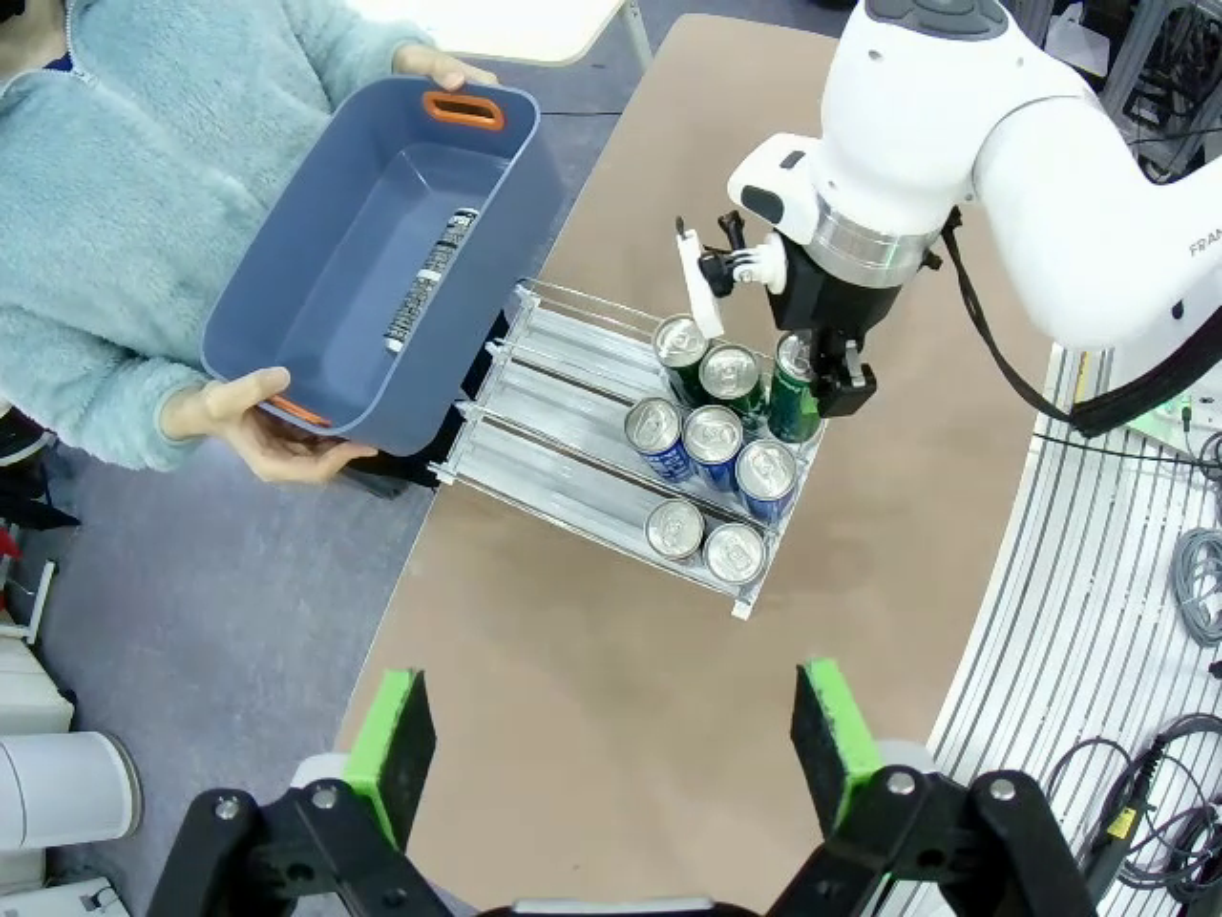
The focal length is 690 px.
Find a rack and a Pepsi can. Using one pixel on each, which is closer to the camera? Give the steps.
Rack: pixel (541, 444), depth ≈ 75.4 cm
Pepsi can: pixel (766, 467), depth ≈ 55.3 cm
Comparison: 55.3 < 75.4
Answer: Pepsi can
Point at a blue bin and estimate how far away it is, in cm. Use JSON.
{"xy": [409, 153], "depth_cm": 62.7}
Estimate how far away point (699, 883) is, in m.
0.618
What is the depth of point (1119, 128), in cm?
139.9
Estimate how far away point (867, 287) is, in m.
0.391
